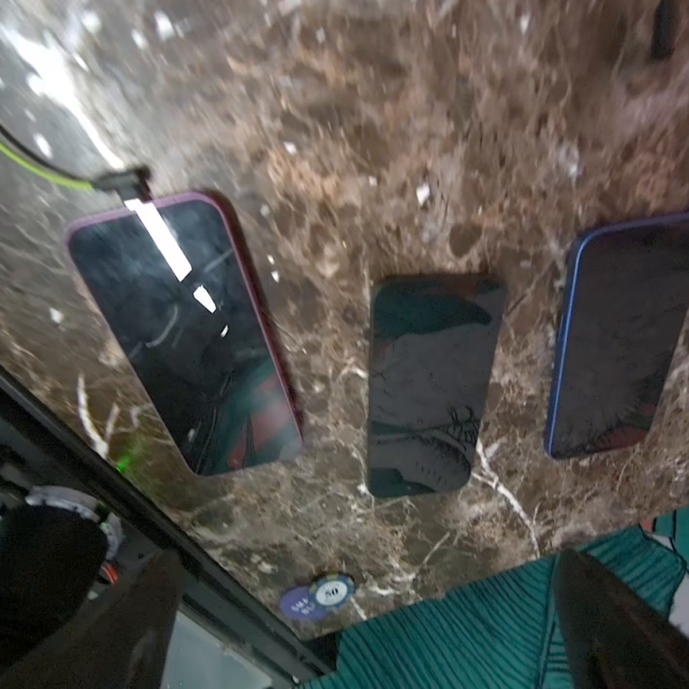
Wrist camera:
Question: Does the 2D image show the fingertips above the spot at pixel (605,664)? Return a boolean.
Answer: True

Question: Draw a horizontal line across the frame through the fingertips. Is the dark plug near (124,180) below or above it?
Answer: Above

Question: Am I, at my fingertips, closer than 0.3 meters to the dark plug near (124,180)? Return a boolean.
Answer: True

